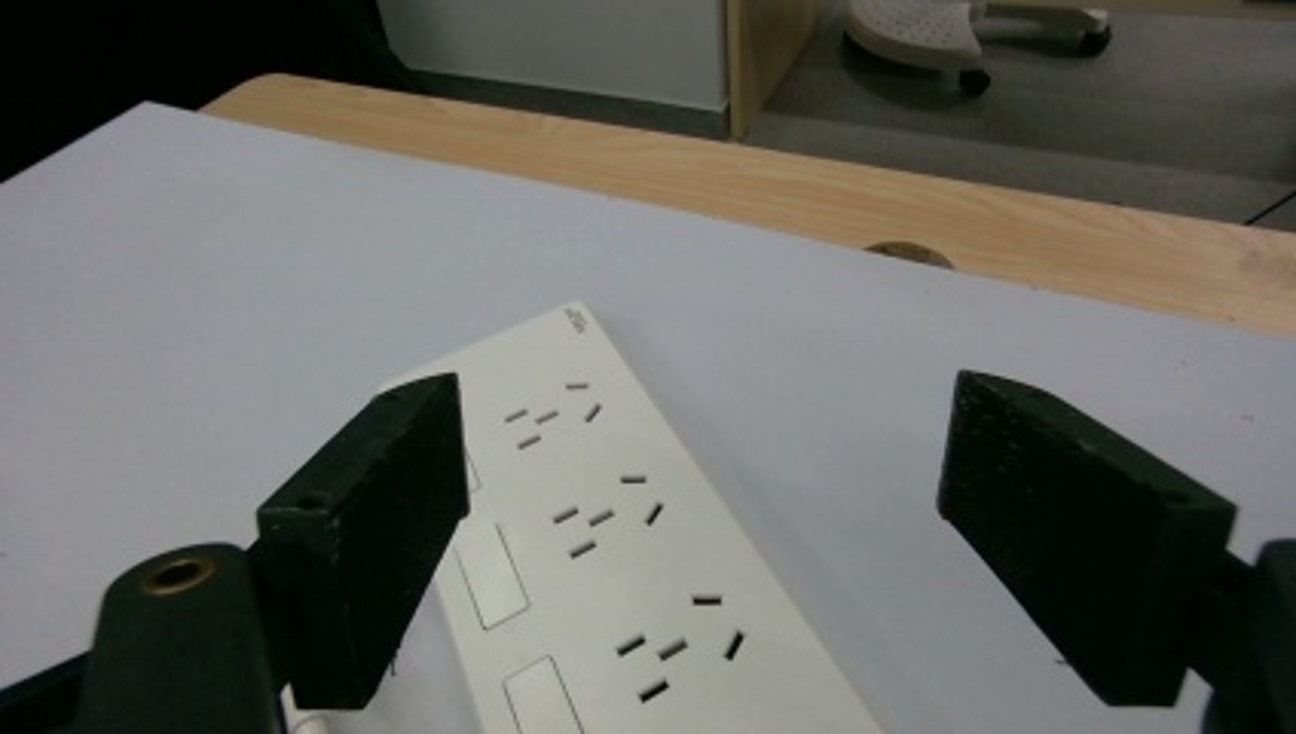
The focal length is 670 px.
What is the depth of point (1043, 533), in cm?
8.2
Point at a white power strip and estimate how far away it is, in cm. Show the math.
Position in the image: (631, 631)
Edges: (469, 675), (719, 500)
Size in the image = √((719 − 469)² + (675 − 500)²) = 305 px
Physical size ≈ 8.3 cm
Distance from the camera = focal length × physical size ÷ size in the image = 670 × 8.3 ÷ 305 = 18.2 cm
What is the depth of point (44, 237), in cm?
38.7
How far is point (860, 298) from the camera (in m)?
0.281
